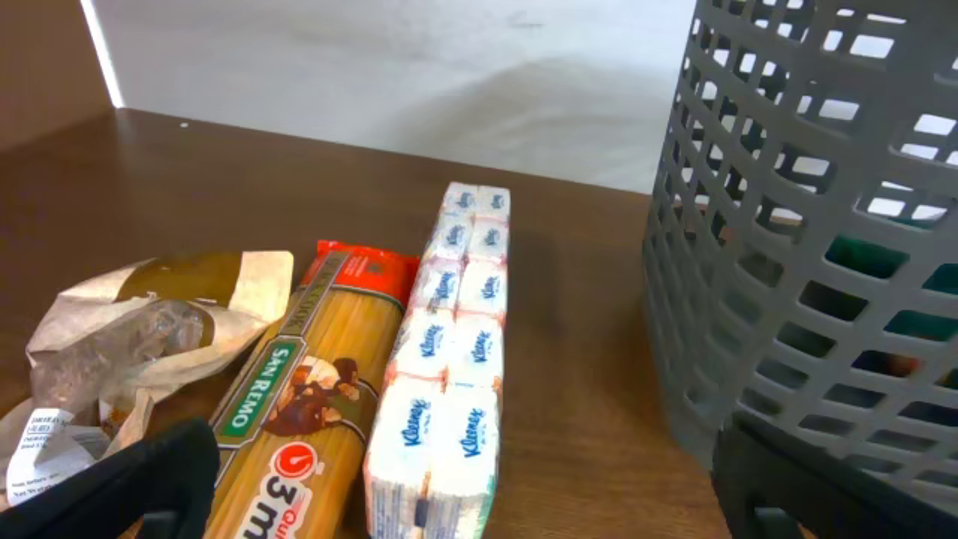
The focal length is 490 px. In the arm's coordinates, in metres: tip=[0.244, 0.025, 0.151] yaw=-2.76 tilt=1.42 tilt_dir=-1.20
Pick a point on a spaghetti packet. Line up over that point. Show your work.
Spaghetti packet: pixel (300, 404)
Going straight down, the gripper lands: below the image
Gap right in the image ~ -0.079 m
Gap up in the image ~ 0.109 m
Image right, in the arm's axes = (cos(yaw), sin(yaw)) = (cos(-2.76), sin(-2.76)) = (-0.928, -0.372)
Image up, in the arm's axes = (-sin(yaw), cos(yaw)) = (0.372, -0.928)
Move = gap right * image right + gap up * image up = -0.079 * (-0.928, -0.372) + 0.109 * (0.372, -0.928) = (0.114, -0.072) m
Target = tip + move = (0.244, 0.025) + (0.114, -0.072) = (0.358, -0.047) m
Length of the move = sqrt(0.114**2 + (-0.072)**2) = 0.135 m
Lined up before moving (within 0.02 m)? 0.135 >= 0.02, so no
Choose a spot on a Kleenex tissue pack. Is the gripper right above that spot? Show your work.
Kleenex tissue pack: pixel (448, 345)
Going straight down, the gripper lands: below the image
Gap right in the image ~ -0.005 m
Gap up in the image ~ 0.124 m
Image right, in the arm's axes = (cos(yaw), sin(yaw)) = (cos(-2.76), sin(-2.76)) = (-0.928, -0.372)
Image up, in the arm's axes = (-sin(yaw), cos(yaw)) = (0.372, -0.928)
Move = gap right * image right + gap up * image up = -0.005 * (-0.928, -0.372) + 0.124 * (0.372, -0.928) = (0.051, -0.113) m
Target = tip + move = (0.244, 0.025) + (0.051, -0.113) = (0.295, -0.088) m
Length of the move = sqrt(0.051**2 + (-0.113)**2) = 0.124 m
Lined up (within 0.02 m)? 0.124 >= 0.02, so no
